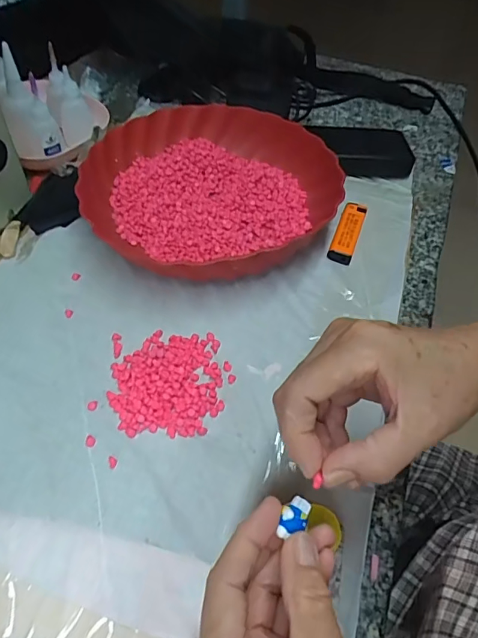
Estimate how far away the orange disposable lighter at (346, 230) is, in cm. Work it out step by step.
Edges: (358, 204), (336, 262)
Real span ~ 6.1 cm
Span in pixels = sqrt((358 - 336)**2 + (262 - 204)**2) = 62 px
Focal length ~ 460 px
Depth = focal length * real span / span in pixels = 460 * 6.1 / 62 = 45.3 cm
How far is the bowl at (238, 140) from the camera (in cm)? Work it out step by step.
Edges: (75, 192), (344, 192)
Real span ~ 26.4 cm
Span in pixels = 344 - 75 = 269 px
Depth = focal length * real span / span in pixels = 460 * 26.4 / 269 = 45.1 cm
